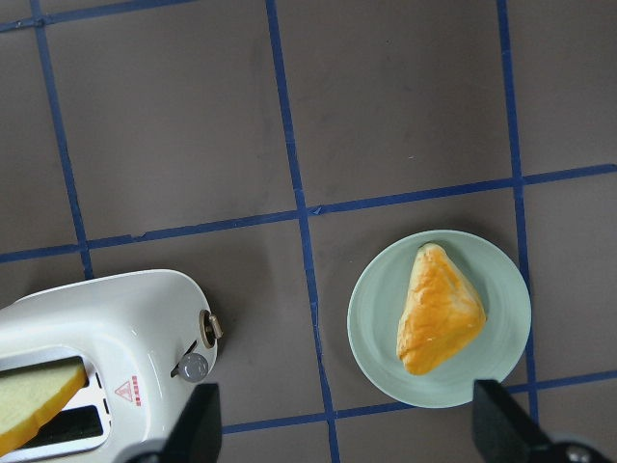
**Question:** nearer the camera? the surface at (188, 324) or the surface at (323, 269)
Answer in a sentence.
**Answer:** I'd say the surface at (188, 324).

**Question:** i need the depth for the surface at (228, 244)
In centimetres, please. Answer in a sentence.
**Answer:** The camera is 50 cm from the surface at (228, 244).

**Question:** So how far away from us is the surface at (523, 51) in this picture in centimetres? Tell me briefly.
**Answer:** About 47 cm.

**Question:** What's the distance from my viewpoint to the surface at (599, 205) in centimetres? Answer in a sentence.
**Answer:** It's 49 cm away.

